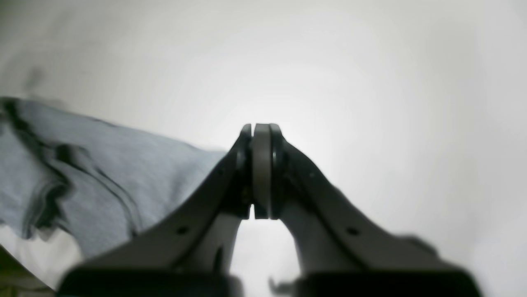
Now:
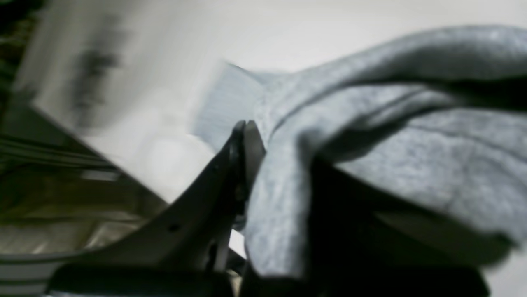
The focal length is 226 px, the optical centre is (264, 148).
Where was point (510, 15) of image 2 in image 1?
[413, 50]
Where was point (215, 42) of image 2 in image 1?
[120, 76]
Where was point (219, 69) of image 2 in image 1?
[125, 108]
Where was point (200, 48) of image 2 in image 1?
[102, 83]
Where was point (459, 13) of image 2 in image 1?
[368, 48]
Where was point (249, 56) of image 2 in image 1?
[160, 93]
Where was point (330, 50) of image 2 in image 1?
[248, 86]
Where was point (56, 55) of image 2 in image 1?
out of view
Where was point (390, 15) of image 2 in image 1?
[305, 49]
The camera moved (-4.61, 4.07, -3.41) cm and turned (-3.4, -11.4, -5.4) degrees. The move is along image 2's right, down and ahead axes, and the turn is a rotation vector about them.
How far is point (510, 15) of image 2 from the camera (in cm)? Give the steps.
Same point in image 1: (413, 50)
Lens distortion: too large to triangulate
Estimated depth ≈ 23.3 cm
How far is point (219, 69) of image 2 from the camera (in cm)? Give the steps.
Same point in image 1: (125, 108)
Lens distortion: small
Without the rotation = (125, 108) rotated by (3.4, 11.4, 5.4) degrees = (184, 88)
Parallax in x = 184 − 219 = -35 px
Pixels from centre = 184 − 264 = -80 px
Depth = (focal length × move right − pixels from centre × move ahead) ÷ parallax = (226 × (-4.61) − (-80) × (-3.41)) ÷ (-35) = (-1041.86 − 272.8) ÷ (-35) = -1314.66 ÷ (-35) = 37.6 cm
